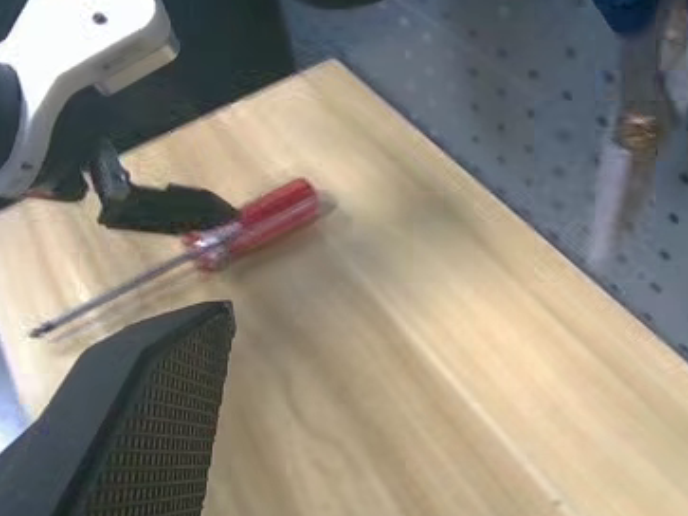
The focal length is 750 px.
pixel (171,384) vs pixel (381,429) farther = Pixel (381,429)
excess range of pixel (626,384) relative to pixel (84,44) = 0.06 m
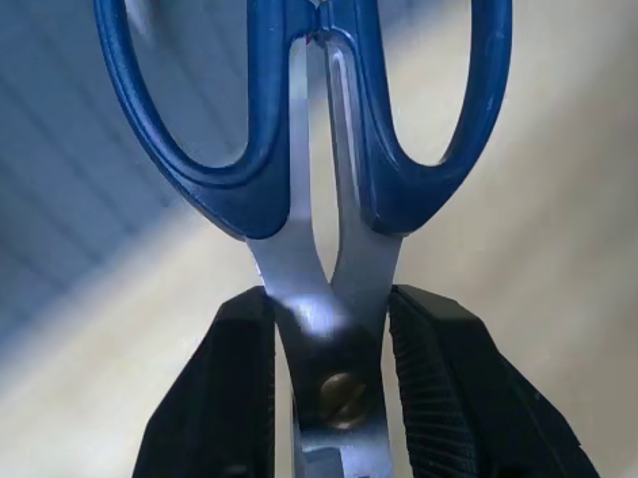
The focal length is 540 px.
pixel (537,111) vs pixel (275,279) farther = Pixel (537,111)
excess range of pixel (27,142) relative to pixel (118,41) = 0.15 m
